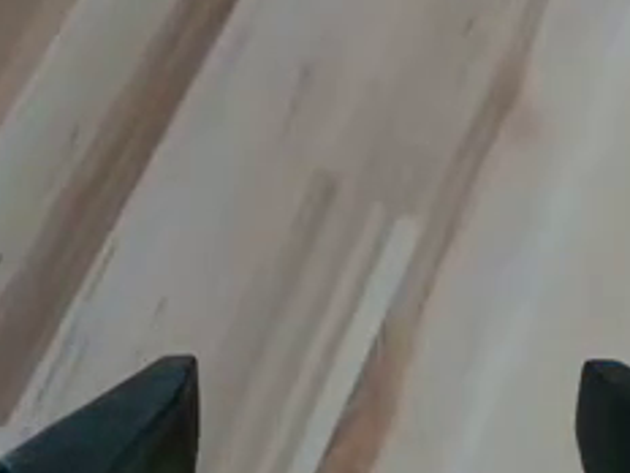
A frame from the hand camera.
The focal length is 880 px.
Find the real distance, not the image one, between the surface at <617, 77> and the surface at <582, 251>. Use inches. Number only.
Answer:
2.6
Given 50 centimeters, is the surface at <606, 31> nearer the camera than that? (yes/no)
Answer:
Yes
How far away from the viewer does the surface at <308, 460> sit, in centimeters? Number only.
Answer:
26.8
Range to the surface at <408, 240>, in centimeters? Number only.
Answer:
28.9
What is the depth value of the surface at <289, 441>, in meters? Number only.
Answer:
0.268
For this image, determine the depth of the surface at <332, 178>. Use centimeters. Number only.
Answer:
28.7
